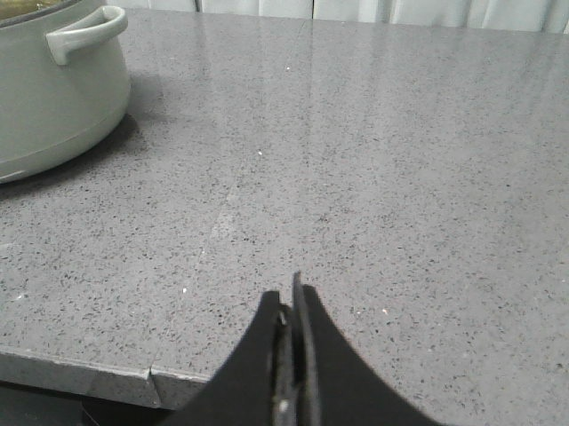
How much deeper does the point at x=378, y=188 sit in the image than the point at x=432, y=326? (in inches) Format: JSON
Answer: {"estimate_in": 4.2}
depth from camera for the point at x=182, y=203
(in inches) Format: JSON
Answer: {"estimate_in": 14.3}
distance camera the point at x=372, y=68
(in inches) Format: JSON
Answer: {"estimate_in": 22.7}
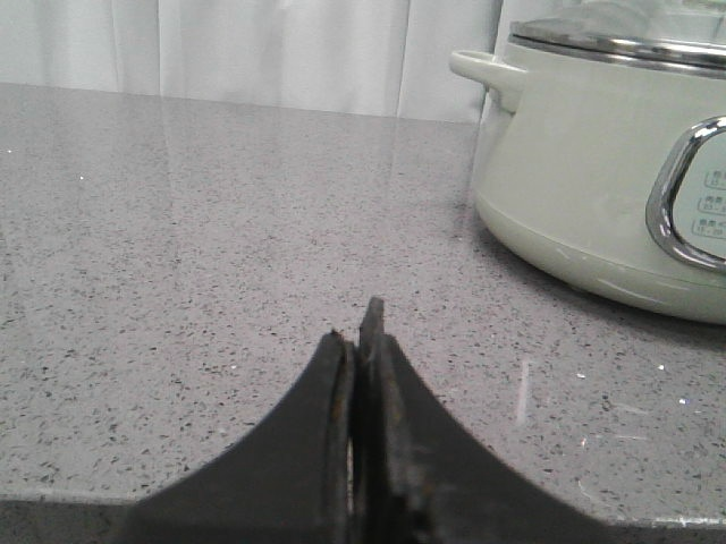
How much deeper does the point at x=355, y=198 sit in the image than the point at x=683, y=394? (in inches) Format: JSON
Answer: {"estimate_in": 7.9}
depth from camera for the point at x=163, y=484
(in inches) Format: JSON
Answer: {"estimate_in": 7.3}
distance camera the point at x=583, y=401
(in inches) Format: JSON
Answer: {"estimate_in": 9.6}
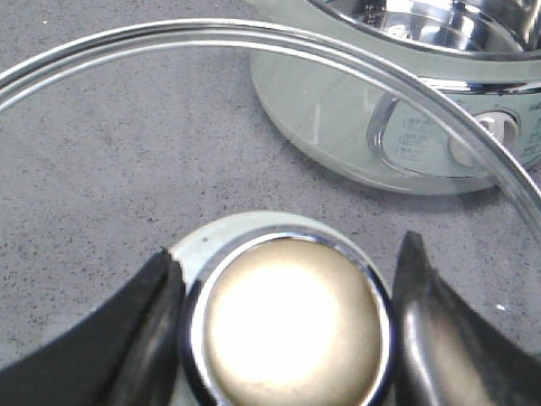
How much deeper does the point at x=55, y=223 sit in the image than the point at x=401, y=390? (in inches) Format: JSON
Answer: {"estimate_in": 10.2}
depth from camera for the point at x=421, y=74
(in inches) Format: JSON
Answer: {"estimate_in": 11.8}
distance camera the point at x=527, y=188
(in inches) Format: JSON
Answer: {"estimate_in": 6.9}
